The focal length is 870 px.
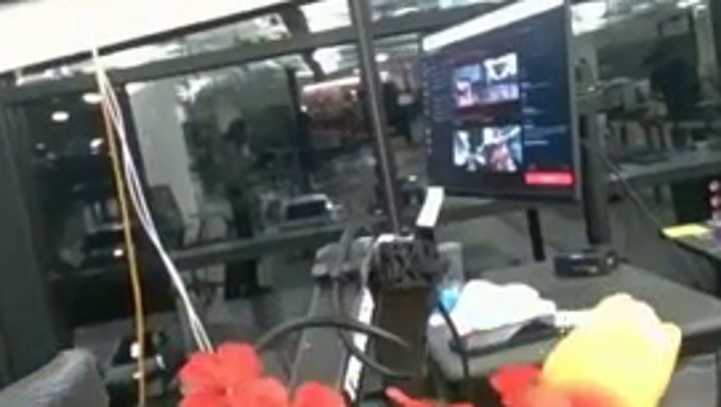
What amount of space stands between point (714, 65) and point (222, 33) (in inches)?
83.78

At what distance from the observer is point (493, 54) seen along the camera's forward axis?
4.648ft

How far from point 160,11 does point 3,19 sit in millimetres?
633

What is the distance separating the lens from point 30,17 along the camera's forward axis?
346.4 centimetres

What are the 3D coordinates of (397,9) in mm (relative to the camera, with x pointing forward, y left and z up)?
(3661, -157, 818)

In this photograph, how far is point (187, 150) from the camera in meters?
3.580

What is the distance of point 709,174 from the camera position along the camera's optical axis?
12.339 ft

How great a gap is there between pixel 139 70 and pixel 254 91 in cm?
47.8

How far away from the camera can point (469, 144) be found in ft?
4.983

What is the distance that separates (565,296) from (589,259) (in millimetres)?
160

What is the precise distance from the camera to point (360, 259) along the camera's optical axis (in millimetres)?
644

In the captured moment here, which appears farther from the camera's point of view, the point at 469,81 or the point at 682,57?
the point at 682,57

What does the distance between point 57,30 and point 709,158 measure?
2.829 m

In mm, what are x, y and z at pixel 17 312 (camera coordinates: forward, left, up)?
(3048, 1236, -393)

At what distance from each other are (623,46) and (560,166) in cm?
269.7

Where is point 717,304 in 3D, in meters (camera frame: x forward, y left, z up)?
(1.318, -0.548, -0.156)

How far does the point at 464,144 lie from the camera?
5.057 ft

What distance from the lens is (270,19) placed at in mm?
3562

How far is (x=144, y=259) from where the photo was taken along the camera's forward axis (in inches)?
138.71
